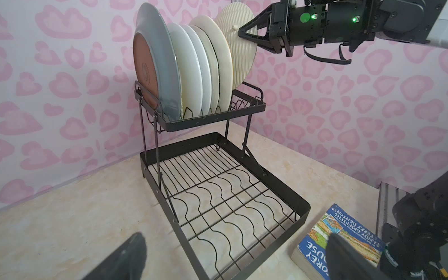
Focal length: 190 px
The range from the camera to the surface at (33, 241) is 410 millimetres.
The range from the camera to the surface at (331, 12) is 276 millimetres.
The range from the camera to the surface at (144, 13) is 326 millimetres.
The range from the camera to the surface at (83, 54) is 502 millimetres.
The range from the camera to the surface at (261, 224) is 454 millimetres.
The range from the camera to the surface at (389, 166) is 636 millimetres.
